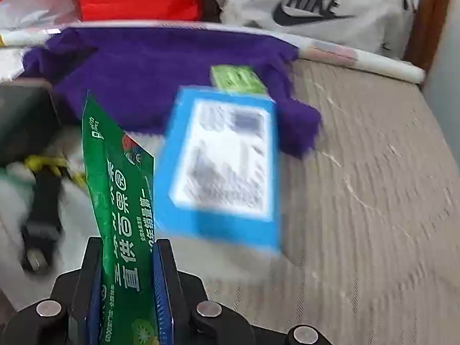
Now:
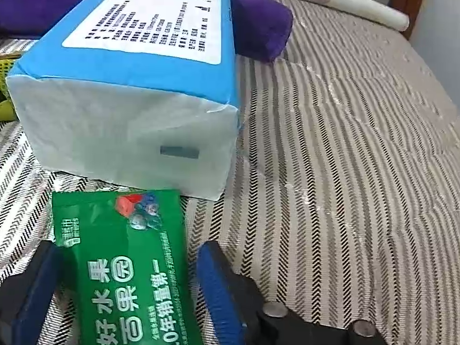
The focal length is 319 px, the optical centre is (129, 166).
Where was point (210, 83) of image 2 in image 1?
[265, 236]
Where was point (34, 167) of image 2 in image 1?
hidden
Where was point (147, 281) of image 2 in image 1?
hidden
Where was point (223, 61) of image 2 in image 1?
[272, 215]
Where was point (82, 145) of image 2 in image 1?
[182, 260]
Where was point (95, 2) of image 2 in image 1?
[179, 139]
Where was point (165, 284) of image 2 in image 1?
hidden
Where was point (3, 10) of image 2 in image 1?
[82, 106]
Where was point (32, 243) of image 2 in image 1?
hidden
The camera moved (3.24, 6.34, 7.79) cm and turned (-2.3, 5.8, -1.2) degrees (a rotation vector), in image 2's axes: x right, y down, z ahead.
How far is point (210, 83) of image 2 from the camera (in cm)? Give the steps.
In image 1: (265, 236)
Lens distortion: too large to triangulate
Estimated depth ≈ 10.4 cm
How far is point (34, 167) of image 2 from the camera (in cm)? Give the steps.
In image 1: hidden, so can't triangulate
Estimated depth ≈ 15.8 cm
